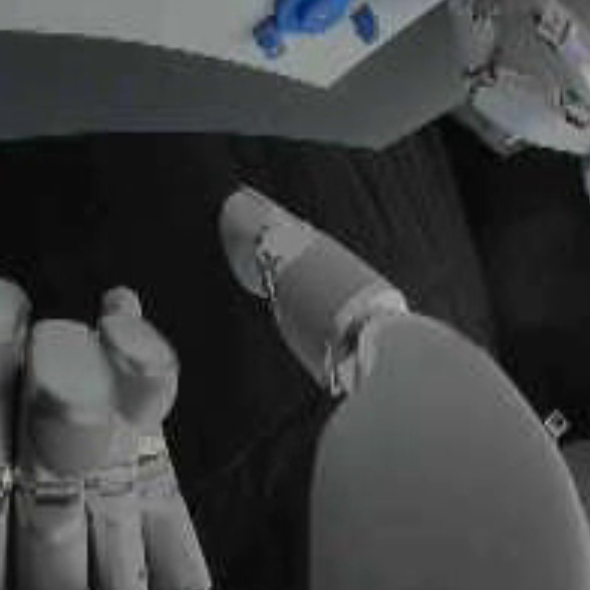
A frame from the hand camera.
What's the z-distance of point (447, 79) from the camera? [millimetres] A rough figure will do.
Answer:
That's 600 mm.
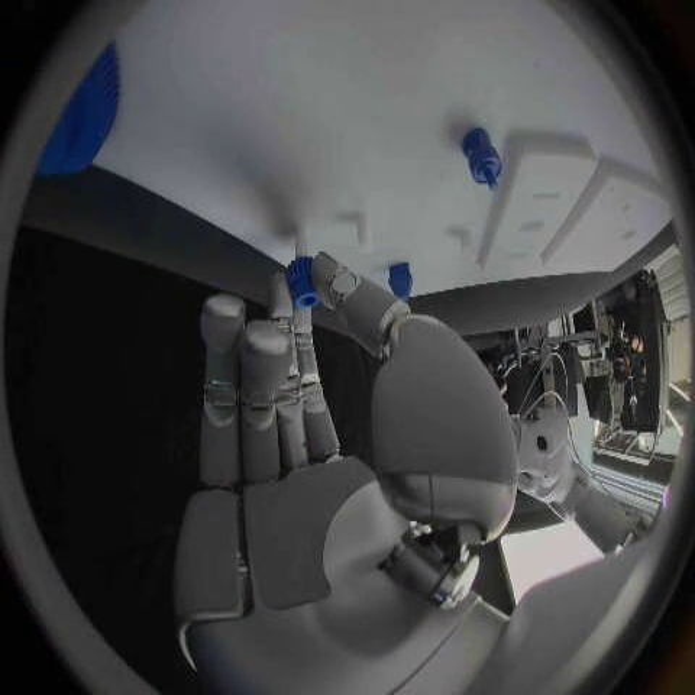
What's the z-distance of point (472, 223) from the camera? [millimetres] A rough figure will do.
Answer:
That's 106 mm.
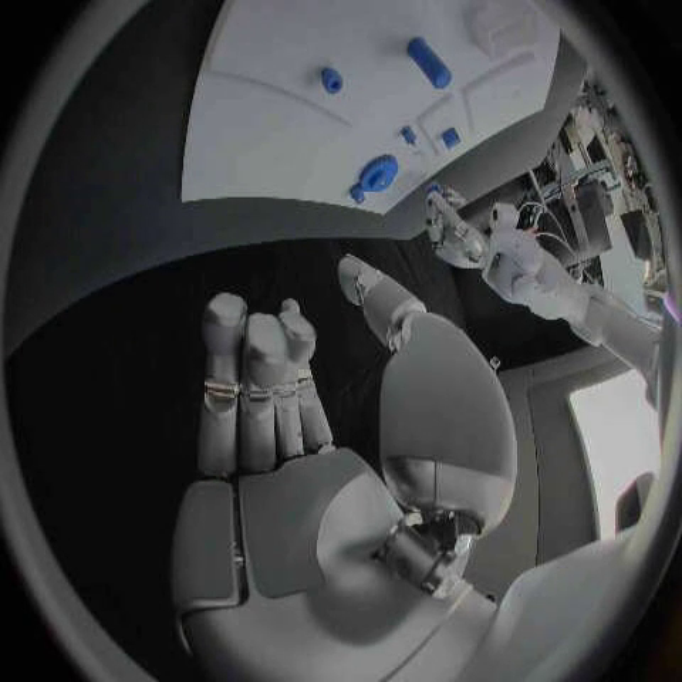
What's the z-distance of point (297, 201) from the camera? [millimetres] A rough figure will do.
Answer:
That's 240 mm.
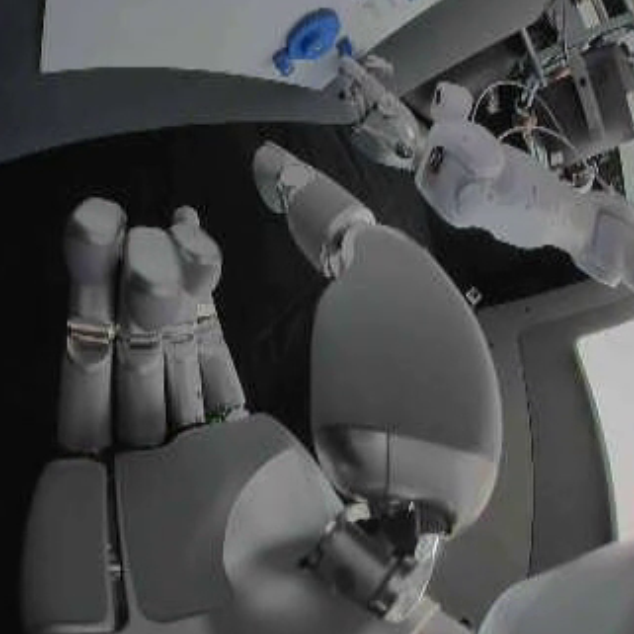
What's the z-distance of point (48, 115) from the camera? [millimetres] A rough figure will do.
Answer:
That's 109 mm.
